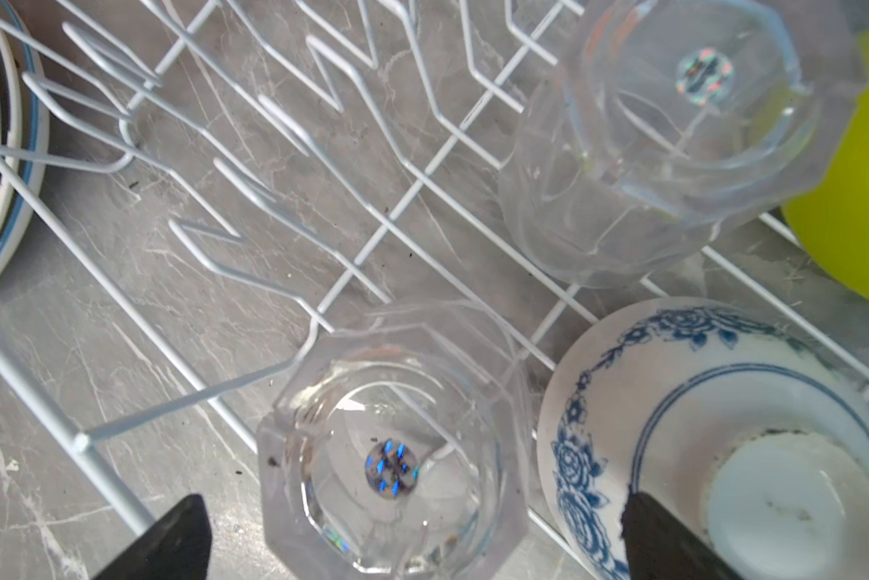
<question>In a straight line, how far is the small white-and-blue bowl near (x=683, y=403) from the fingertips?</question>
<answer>The distance from the fingertips to the small white-and-blue bowl near (x=683, y=403) is 10 cm.</answer>
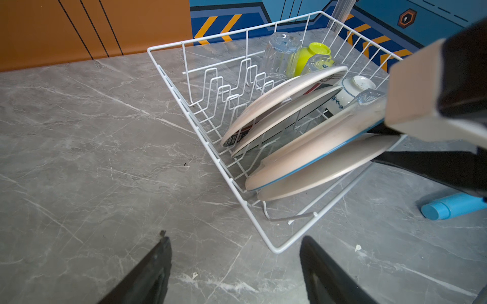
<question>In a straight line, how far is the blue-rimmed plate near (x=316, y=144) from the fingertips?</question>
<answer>The distance from the fingertips to the blue-rimmed plate near (x=316, y=144) is 10 cm.</answer>
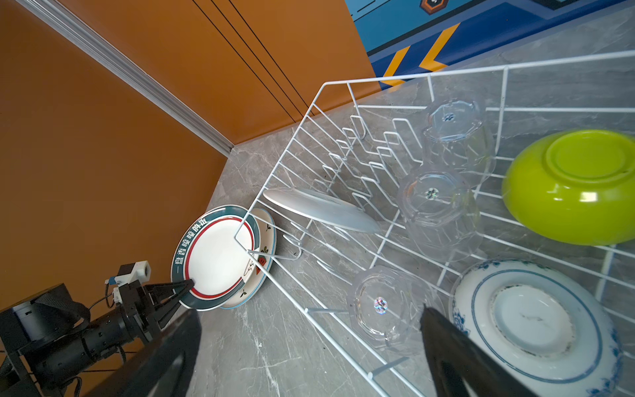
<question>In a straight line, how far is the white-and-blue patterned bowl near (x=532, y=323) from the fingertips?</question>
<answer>The distance from the fingertips to the white-and-blue patterned bowl near (x=532, y=323) is 20 cm.</answer>
